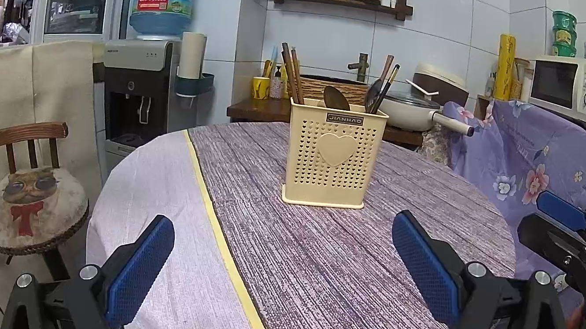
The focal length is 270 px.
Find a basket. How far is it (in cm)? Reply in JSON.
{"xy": [334, 146], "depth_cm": 37.7}
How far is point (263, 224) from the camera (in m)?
0.35
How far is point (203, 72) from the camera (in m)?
1.11
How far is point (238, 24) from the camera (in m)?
1.03
